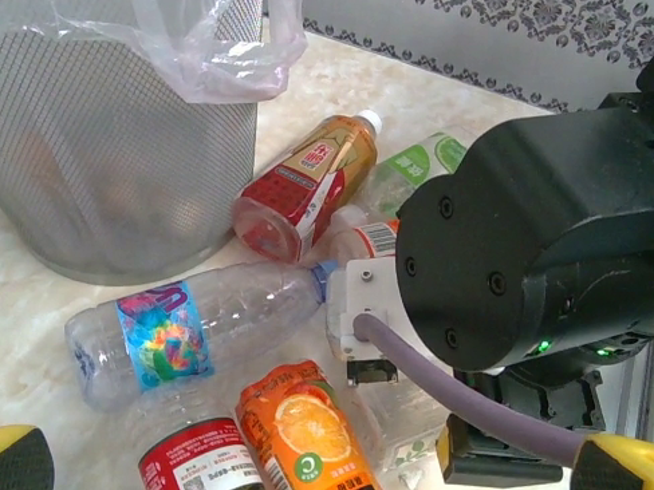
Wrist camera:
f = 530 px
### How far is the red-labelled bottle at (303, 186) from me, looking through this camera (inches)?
16.5

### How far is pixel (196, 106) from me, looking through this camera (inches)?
12.6

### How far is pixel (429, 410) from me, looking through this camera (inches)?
13.4

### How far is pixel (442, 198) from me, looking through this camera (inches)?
5.9

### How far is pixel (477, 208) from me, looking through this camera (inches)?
5.4

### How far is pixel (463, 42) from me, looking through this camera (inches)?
27.1

